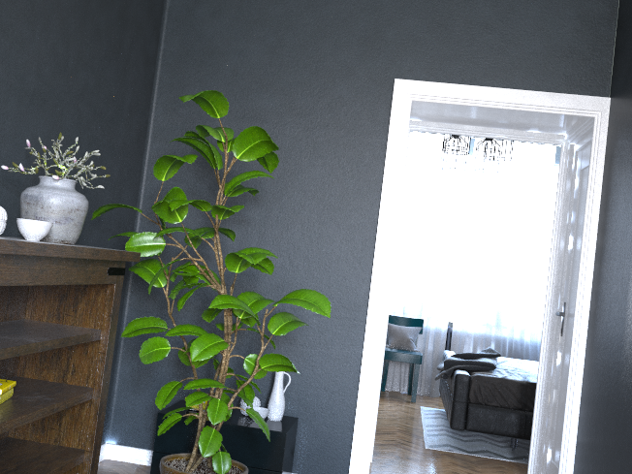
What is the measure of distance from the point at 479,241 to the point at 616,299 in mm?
5160

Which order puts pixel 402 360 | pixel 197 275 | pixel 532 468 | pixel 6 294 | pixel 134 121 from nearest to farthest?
pixel 6 294
pixel 197 275
pixel 134 121
pixel 532 468
pixel 402 360

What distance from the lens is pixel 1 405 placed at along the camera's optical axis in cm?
284

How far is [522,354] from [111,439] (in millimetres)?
5293

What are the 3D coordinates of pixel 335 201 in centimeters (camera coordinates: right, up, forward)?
(11, 20, 475)

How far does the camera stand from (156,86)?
16.0 ft

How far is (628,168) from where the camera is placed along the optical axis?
4.04 meters

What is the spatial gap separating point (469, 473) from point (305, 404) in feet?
5.05

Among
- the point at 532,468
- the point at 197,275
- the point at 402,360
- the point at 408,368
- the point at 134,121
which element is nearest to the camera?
the point at 197,275

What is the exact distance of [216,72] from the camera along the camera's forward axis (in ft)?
15.9

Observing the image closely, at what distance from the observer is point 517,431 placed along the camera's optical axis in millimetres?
6275

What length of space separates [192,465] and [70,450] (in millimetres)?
578

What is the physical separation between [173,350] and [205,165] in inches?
41.5

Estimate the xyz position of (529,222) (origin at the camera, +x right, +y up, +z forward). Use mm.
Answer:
(2221, 155, 9059)

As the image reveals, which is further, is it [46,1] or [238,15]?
[238,15]

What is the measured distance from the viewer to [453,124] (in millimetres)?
5613

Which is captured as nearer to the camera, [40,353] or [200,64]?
[40,353]

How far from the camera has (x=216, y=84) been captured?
15.9 ft

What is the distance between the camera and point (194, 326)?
3756 millimetres

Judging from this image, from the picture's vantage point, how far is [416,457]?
19.5ft

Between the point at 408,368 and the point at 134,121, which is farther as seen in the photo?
the point at 408,368

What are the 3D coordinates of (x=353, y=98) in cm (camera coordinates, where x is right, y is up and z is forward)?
(21, 77, 477)

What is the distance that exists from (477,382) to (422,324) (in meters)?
2.63
